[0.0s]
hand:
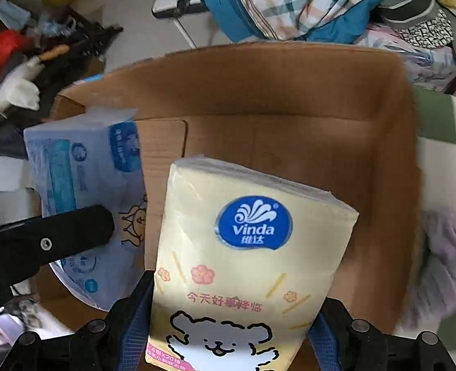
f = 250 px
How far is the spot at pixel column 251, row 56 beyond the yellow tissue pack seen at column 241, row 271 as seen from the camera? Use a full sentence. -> The front-to-back separation from the yellow tissue pack seen at column 241, row 271 back to the spot at pixel column 251, row 56 is 0.082 meters.
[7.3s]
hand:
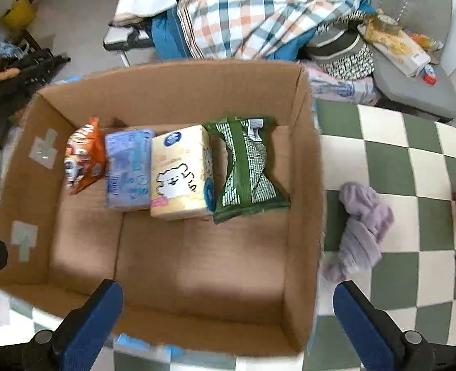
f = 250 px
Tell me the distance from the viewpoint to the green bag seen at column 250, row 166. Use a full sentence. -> Measured from the camera, the green bag seen at column 250, row 166 is 0.248 meters away.
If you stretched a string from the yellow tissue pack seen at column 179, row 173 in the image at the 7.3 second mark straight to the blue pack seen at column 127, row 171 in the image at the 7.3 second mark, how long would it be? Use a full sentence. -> Between the yellow tissue pack seen at column 179, row 173 in the image at the 7.3 second mark and the blue pack seen at column 127, row 171 in the image at the 7.3 second mark, the distance is 0.069 meters.
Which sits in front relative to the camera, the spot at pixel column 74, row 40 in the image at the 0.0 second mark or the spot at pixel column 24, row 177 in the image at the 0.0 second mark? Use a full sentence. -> Measured from the camera, the closer of the spot at pixel column 74, row 40 in the image at the 0.0 second mark and the spot at pixel column 24, row 177 in the image at the 0.0 second mark is the spot at pixel column 74, row 40 in the image at the 0.0 second mark.
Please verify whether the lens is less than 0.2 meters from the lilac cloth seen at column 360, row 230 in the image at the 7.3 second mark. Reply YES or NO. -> NO
